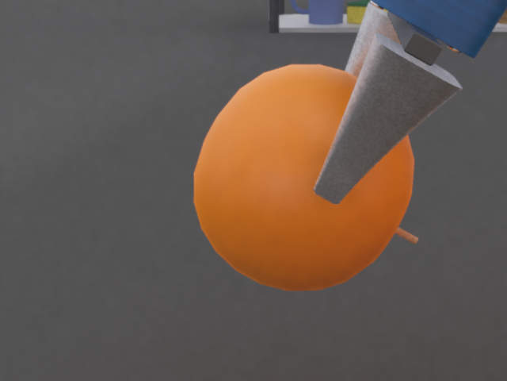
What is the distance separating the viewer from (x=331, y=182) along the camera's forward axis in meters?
0.224

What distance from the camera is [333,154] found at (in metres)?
0.218

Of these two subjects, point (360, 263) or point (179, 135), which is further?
point (179, 135)

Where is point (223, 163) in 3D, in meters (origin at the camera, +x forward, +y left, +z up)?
(0.243, 0.010, 0.009)

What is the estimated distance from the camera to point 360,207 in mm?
236

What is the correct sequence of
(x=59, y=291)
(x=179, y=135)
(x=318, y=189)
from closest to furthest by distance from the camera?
1. (x=318, y=189)
2. (x=59, y=291)
3. (x=179, y=135)

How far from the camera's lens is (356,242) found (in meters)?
0.241

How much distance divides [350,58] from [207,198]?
0.093 metres

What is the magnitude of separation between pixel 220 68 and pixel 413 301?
0.713 meters

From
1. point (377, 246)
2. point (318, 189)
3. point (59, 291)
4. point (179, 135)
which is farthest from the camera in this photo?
point (179, 135)

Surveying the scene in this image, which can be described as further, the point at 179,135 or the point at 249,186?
the point at 179,135

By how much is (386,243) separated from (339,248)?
0.077 ft

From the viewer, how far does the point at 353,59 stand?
29.8 cm

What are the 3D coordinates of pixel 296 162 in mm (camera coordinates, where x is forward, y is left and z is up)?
(231, -13, 9)

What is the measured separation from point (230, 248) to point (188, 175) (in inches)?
14.68

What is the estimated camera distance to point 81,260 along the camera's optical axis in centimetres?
46.5

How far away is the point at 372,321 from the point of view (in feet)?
1.274

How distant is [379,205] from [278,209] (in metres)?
0.033

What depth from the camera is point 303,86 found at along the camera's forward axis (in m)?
0.244

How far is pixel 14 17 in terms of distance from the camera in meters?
1.712

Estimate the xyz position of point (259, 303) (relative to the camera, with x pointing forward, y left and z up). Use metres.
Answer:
(0.409, -0.003, -0.062)

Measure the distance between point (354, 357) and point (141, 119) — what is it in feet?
1.631
